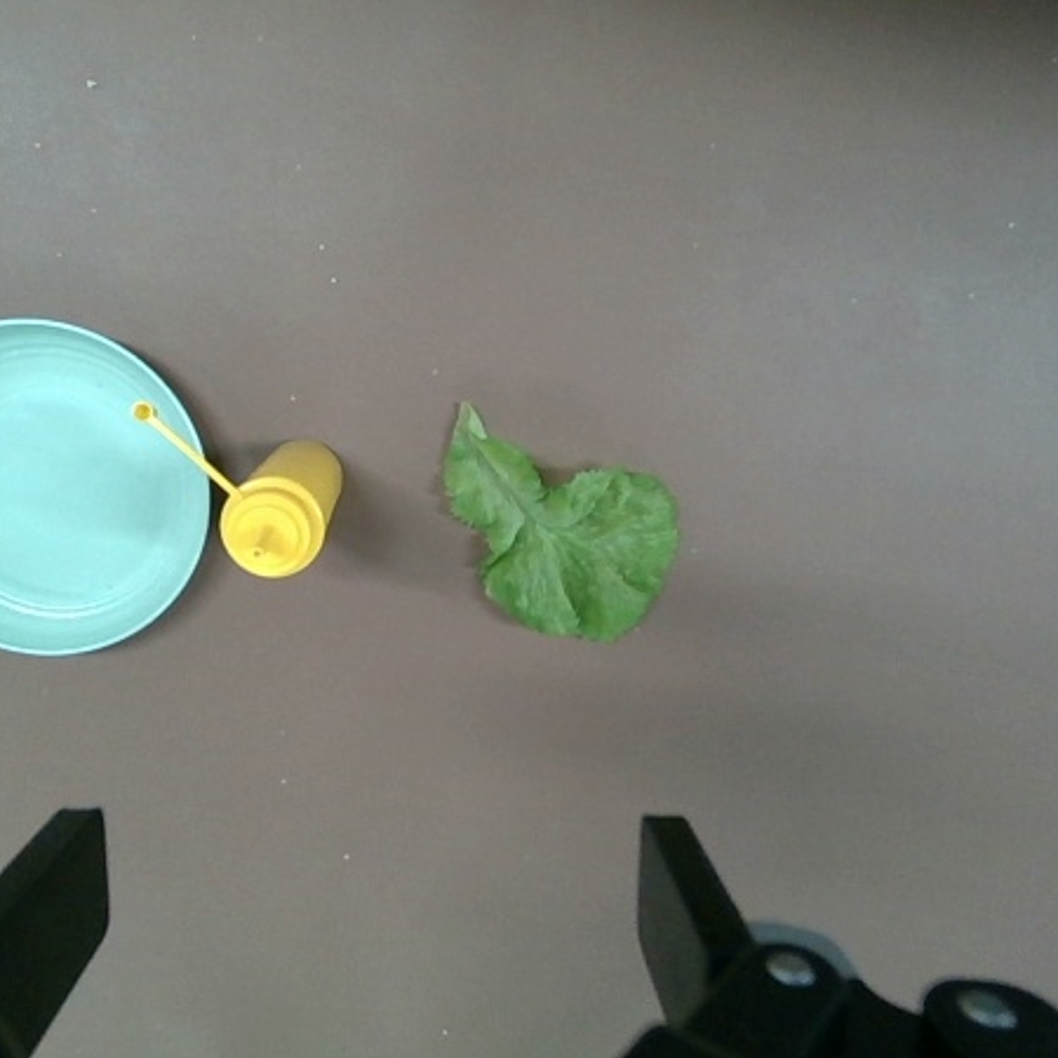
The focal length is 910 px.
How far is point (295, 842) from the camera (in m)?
0.602
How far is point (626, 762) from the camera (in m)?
0.597
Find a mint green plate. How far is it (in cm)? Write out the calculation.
Position in the image: (36, 513)
Opposite edges: (37, 320), (37, 652)
Span in the image = 652 - 320 = 332 px
True span ≈ 19.7 cm
Distance from the camera = focal length · true span / span in the image = 910 · 19.7 / 332 = 54.0 cm
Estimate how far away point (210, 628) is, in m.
0.572
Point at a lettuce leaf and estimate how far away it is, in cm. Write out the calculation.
Position in the image: (584, 548)
Opposite edges: (448, 494), (662, 580)
Span in the image = √((662 - 448)² + (580 - 494)²) = 231 px
True span ≈ 14.3 cm
Distance from the camera = focal length · true span / span in the image = 910 · 14.3 / 231 = 56.3 cm
